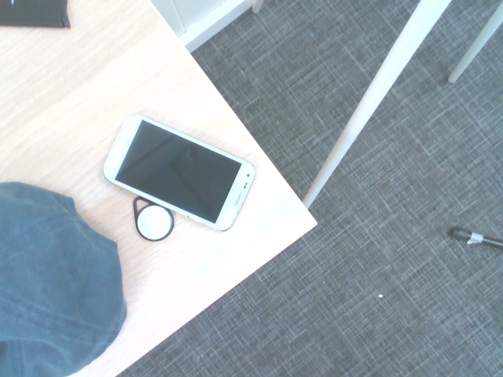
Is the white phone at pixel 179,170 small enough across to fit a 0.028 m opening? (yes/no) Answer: No.
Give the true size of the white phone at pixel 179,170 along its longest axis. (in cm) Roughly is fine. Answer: ~13 cm.
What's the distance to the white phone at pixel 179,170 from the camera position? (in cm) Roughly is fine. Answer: ~43 cm.
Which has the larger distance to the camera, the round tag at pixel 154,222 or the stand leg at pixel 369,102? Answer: The stand leg.
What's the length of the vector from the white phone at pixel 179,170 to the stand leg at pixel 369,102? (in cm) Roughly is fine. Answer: ~33 cm.
